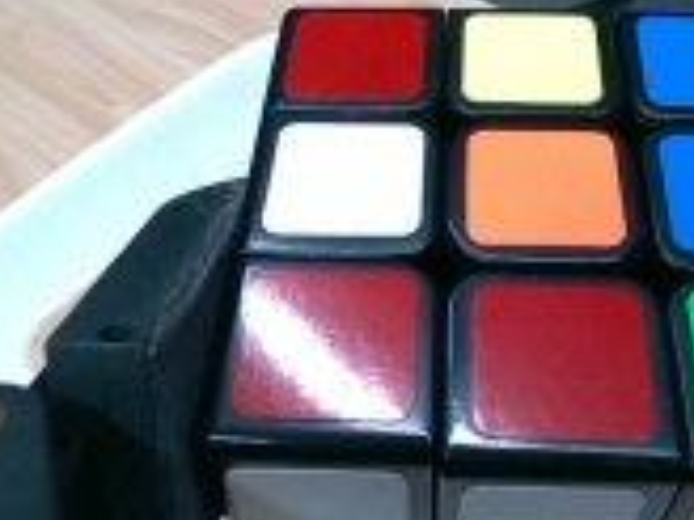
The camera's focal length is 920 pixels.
distance from camera to the surface at (391, 374): 78 mm
camera depth of the surface at (145, 488): 74 mm
the surface at (581, 327) depth estimate: 79 mm
the surface at (10, 471) distance from viewpoint: 64 mm
distance from the surface at (683, 31) to the surface at (594, 505): 56 mm
the surface at (594, 505) depth estimate: 77 mm
the surface at (683, 31) observed depth: 101 mm
est. distance the surface at (145, 488) to the surface at (357, 73): 48 mm
